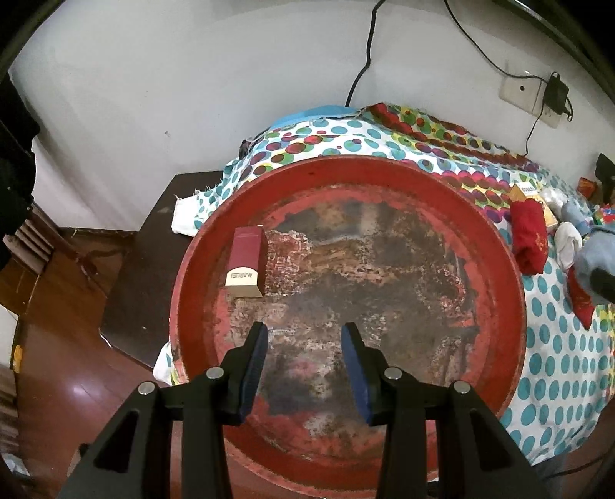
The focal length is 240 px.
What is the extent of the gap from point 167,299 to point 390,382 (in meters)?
0.424

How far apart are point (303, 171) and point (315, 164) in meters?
0.017

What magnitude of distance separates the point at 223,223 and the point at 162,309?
0.264 m

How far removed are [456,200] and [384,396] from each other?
0.232 meters

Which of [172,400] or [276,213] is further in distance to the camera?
[276,213]

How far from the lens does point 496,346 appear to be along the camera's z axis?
0.159 meters

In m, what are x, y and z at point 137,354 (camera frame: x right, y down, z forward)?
(-0.309, 0.167, 0.335)

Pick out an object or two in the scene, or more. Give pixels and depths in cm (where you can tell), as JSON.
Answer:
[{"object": "polka-dot cloth", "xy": [557, 352]}, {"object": "worn round red tray", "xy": [496, 245], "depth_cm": 18.2}, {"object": "maroon box", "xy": [248, 261], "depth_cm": 19.9}]

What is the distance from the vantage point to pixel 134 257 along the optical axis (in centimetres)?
44.6

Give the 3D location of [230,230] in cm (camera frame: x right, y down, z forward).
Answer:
(-7.7, -3.6, 23.7)

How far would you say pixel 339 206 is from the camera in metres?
0.259

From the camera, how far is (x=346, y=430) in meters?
0.150

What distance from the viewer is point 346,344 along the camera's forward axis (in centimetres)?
10.7

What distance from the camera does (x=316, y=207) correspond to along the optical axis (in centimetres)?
26.1

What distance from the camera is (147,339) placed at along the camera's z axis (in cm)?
34.9

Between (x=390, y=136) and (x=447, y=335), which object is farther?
(x=390, y=136)

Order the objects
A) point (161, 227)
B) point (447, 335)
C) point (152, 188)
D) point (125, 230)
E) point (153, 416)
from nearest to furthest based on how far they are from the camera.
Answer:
point (153, 416)
point (447, 335)
point (161, 227)
point (152, 188)
point (125, 230)

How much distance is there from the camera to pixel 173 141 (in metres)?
0.485
